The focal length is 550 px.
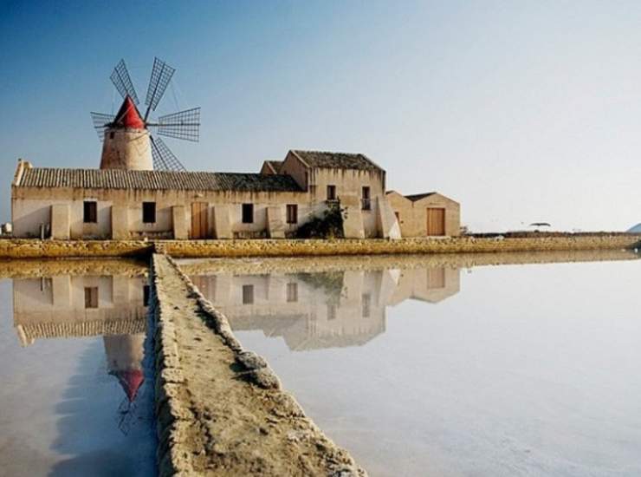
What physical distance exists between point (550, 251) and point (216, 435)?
22553 mm

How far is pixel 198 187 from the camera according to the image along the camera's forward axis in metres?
18.7

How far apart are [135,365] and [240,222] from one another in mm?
14729

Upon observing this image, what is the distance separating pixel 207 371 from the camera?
3.40 meters

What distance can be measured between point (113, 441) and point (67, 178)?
658 inches

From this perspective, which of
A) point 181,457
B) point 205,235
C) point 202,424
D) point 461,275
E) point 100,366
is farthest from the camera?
point 205,235

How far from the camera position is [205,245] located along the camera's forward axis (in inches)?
635

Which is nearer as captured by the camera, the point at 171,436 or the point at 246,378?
the point at 171,436

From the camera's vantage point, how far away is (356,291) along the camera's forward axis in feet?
28.9

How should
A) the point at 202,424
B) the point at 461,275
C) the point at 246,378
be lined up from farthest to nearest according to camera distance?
1. the point at 461,275
2. the point at 246,378
3. the point at 202,424

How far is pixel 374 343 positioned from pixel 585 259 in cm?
1639

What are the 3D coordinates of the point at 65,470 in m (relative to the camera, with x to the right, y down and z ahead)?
(-1.15, 1.05, 2.49)

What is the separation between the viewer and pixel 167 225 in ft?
59.0

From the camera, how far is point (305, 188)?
20.0 meters

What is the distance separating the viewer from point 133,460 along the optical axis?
258 cm

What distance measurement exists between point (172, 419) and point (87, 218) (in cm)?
1610

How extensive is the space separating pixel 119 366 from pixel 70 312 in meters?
2.89

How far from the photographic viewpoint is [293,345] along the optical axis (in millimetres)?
5113

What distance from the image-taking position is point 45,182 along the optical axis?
17.1 metres

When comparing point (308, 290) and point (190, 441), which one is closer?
point (190, 441)

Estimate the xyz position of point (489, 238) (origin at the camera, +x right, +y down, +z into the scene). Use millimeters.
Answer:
(7248, -19, 23594)

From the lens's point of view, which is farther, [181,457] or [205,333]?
[205,333]

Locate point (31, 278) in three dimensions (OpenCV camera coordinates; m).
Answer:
(-5.49, 0.76, 10.47)
